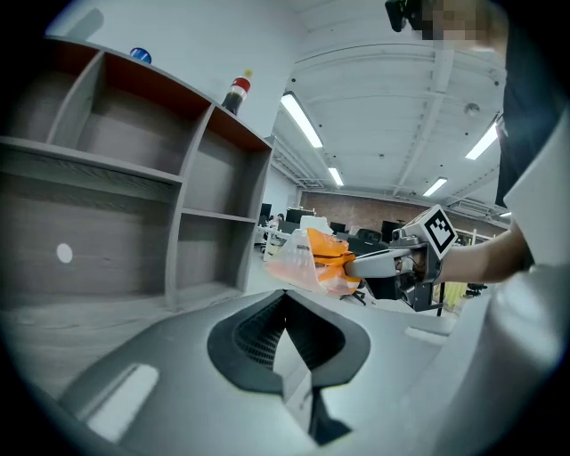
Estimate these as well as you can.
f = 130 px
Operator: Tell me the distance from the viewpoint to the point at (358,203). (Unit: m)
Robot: Roughly 4.56 m
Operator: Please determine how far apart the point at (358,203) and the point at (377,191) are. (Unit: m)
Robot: Roughly 0.81 m
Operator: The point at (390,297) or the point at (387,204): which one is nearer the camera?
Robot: The point at (390,297)
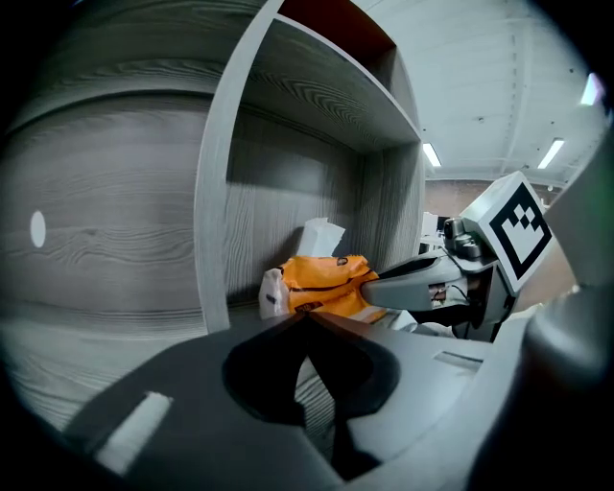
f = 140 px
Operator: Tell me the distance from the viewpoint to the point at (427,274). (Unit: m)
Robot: Roughly 0.10 m
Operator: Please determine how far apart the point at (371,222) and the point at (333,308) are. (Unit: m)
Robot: Roughly 0.19 m
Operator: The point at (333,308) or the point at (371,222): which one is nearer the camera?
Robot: The point at (333,308)
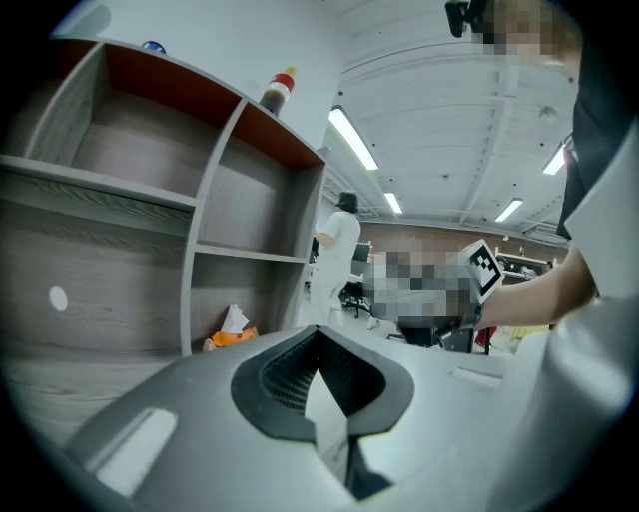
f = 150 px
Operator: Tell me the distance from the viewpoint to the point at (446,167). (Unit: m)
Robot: Roughly 1.96 m
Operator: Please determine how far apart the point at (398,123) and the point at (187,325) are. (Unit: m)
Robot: Roughly 2.65 m
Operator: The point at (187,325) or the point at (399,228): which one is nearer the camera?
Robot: The point at (187,325)
